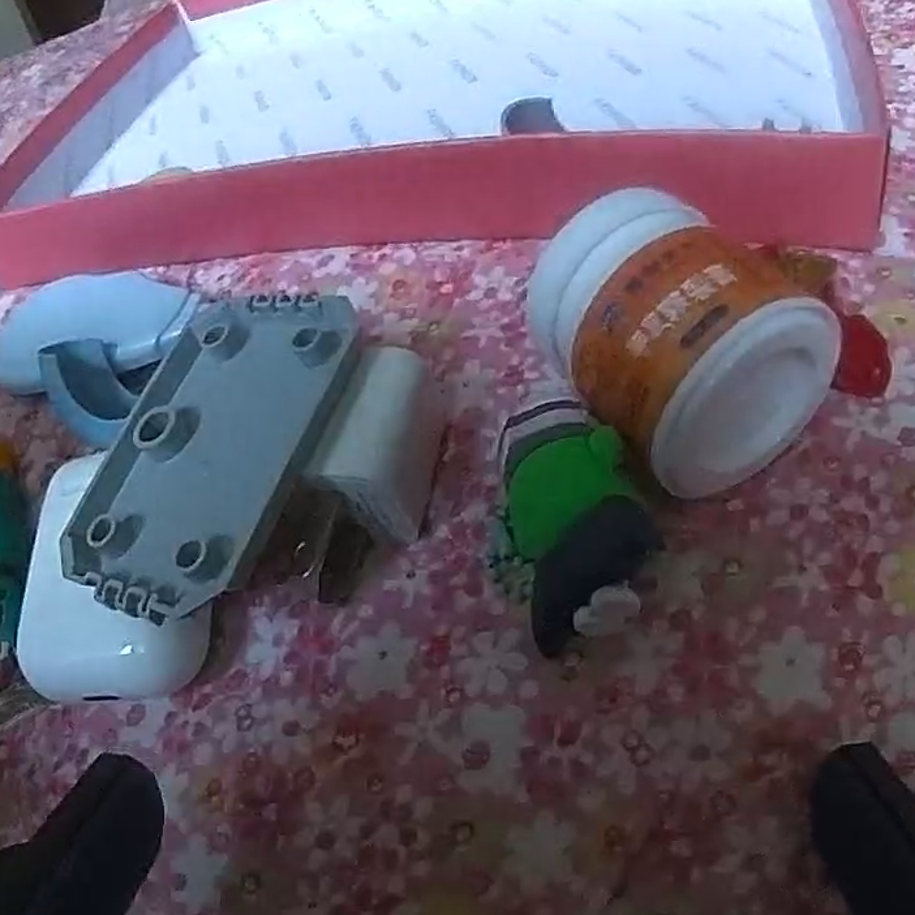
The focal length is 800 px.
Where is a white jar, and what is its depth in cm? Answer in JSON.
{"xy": [679, 333], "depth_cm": 11.6}
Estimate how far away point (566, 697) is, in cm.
12.8
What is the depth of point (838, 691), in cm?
11.7
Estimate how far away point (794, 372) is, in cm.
12.6
